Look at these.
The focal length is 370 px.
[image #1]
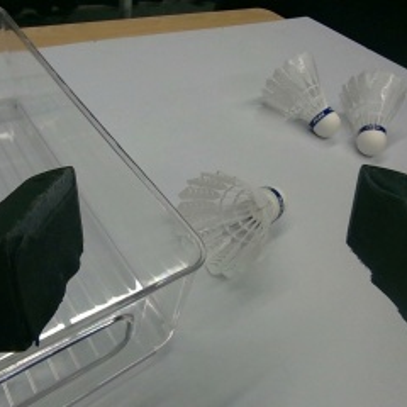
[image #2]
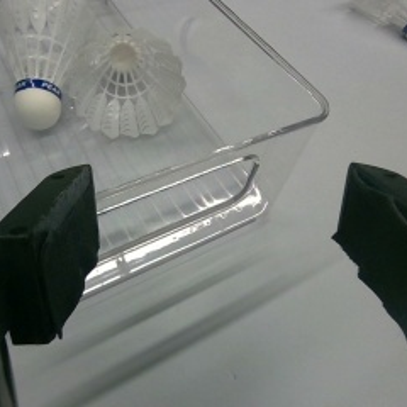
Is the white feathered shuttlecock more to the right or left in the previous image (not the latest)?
right

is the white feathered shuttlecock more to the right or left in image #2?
left

